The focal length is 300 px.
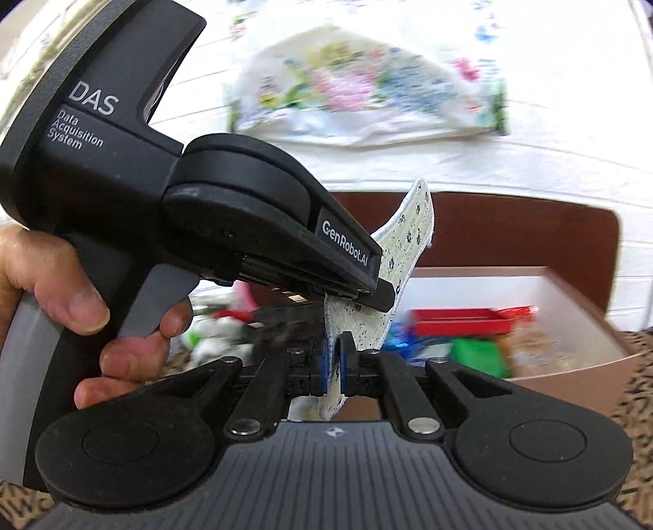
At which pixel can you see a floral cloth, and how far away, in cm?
(367, 94), 39.9 cm

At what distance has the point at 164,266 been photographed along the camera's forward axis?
94 mm

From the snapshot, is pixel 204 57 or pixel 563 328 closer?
pixel 563 328

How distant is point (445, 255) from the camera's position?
44.5 centimetres

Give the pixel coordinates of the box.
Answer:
(571,367)

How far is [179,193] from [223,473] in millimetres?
58

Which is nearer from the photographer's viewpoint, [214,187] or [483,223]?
[214,187]

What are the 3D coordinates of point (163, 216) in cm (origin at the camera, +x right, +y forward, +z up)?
(-4.5, 7.0, 1.3)

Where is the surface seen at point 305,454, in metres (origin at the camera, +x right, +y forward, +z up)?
(-0.006, 0.049, -0.035)

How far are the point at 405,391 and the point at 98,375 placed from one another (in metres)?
0.11

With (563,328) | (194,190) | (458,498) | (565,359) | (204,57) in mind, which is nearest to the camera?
(458,498)

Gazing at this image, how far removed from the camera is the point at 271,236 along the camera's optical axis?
0.248ft

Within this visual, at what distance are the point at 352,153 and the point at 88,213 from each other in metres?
0.45

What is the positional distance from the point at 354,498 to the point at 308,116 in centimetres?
49.4

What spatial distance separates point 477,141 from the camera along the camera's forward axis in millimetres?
423

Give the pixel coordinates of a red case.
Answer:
[461, 320]

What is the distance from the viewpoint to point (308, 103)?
0.44 meters

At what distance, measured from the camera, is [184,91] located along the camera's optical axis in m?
0.48

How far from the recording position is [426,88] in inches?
14.55

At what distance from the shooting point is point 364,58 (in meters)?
0.36
